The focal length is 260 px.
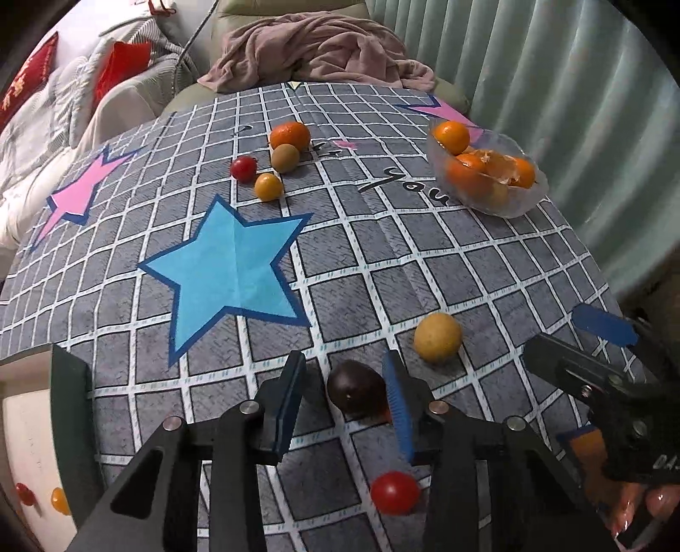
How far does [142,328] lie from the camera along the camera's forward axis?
0.425 ft

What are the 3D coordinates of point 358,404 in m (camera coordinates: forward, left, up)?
(0.105, -0.007, -0.049)

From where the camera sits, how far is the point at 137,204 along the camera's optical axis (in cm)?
18.6

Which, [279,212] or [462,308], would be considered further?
[279,212]

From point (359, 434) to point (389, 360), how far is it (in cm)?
4.2

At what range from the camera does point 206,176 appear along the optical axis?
206mm

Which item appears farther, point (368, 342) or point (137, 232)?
point (137, 232)

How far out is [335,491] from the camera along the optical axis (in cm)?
9.8

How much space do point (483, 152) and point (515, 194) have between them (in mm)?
50

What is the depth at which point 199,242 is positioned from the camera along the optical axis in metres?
0.166

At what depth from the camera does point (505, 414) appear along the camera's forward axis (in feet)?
0.392

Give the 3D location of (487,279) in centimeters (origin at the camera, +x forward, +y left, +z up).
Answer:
(16.9, -10.4, 0.8)

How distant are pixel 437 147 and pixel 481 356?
0.168 meters

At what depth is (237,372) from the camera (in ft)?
0.407

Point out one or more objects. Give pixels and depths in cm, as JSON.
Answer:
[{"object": "dark purple-brown egg-shaped fruit", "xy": [356, 388], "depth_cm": 10.5}, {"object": "grid-patterned grey tablecloth", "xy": [425, 254], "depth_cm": 17.3}, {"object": "small red cherry tomato", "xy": [395, 492], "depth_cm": 8.6}, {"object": "round yellow fruit", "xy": [437, 337], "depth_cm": 12.1}]

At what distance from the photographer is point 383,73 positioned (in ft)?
1.918

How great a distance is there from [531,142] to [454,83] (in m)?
0.432

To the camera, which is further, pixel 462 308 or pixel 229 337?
pixel 462 308
